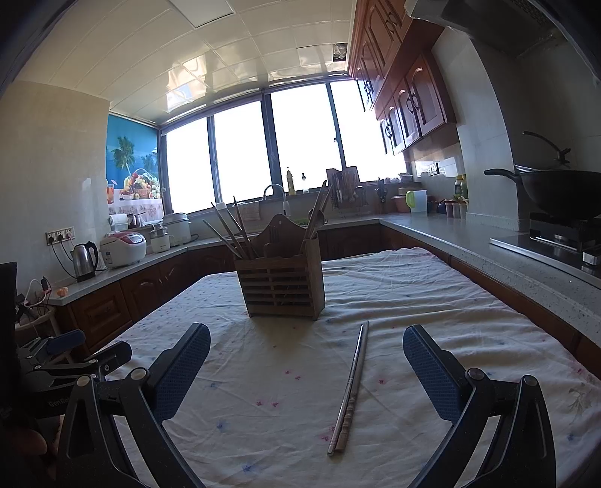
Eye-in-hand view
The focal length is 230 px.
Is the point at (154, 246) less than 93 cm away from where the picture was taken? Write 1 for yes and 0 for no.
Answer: 0
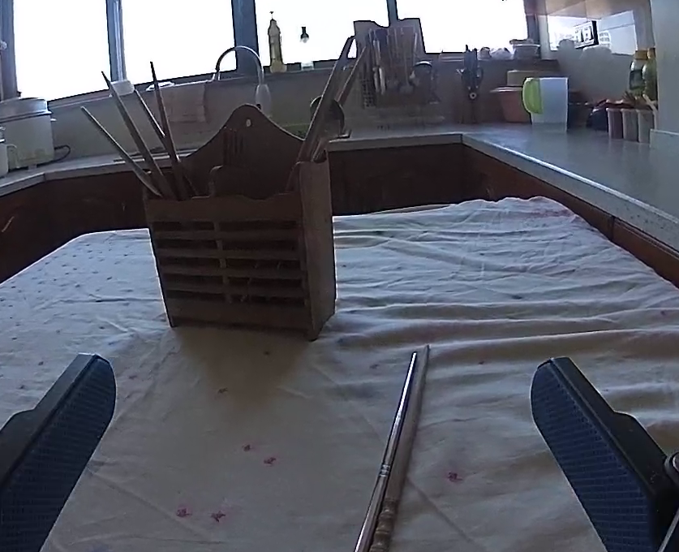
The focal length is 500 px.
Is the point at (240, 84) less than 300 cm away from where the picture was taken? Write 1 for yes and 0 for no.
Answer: 1
